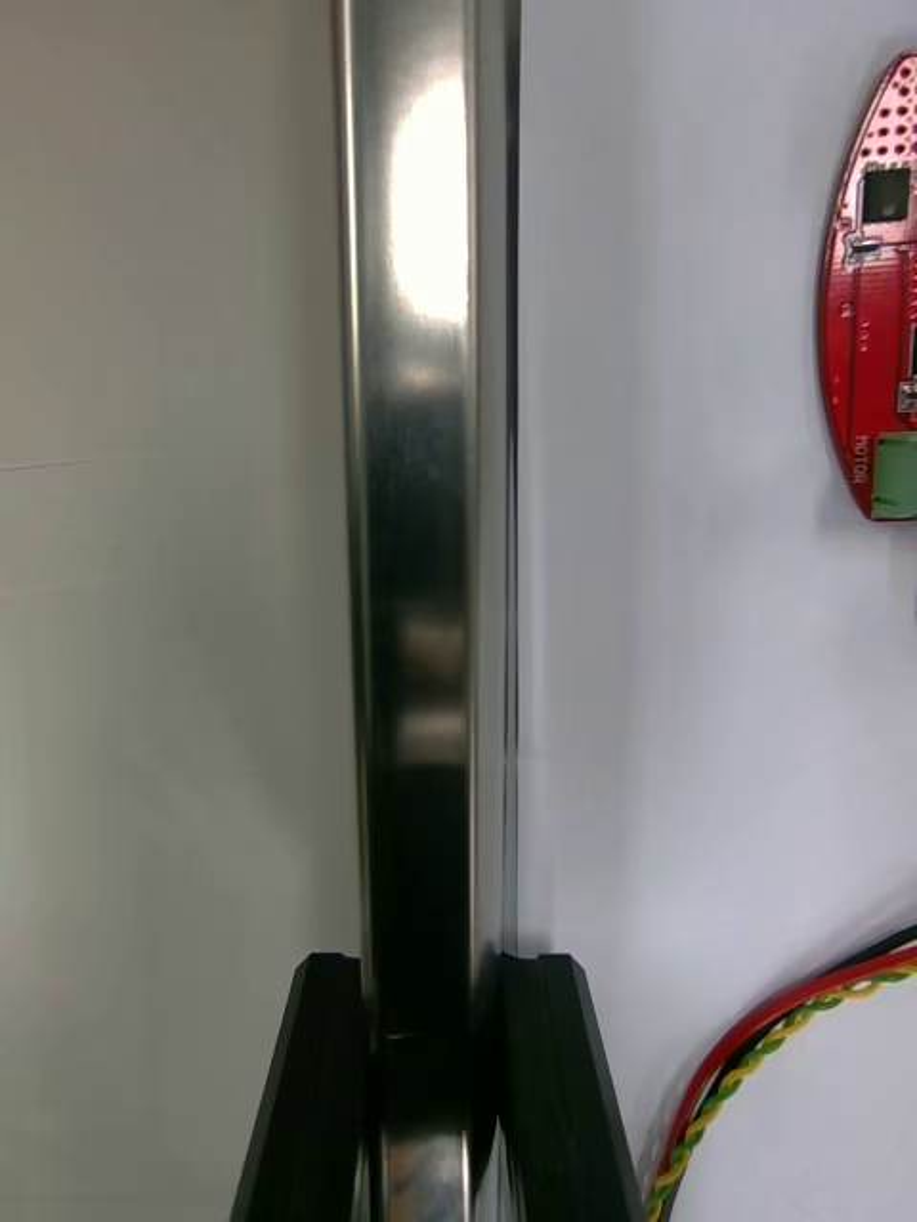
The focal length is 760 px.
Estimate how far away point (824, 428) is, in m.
0.105
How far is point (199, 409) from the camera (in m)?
0.105
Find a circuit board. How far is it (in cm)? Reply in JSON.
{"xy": [868, 329], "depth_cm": 10.2}
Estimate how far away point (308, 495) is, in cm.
10.8
